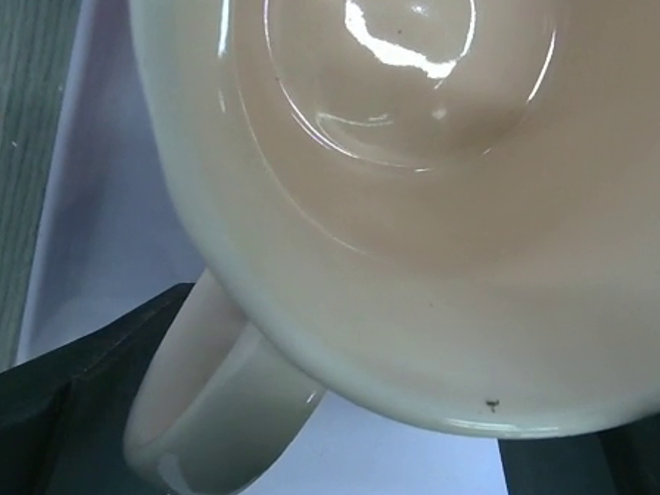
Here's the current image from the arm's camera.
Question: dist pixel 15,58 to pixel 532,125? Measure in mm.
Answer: 117 mm

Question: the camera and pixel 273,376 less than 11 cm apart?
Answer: yes

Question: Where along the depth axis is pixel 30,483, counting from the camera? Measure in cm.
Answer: 7.2 cm

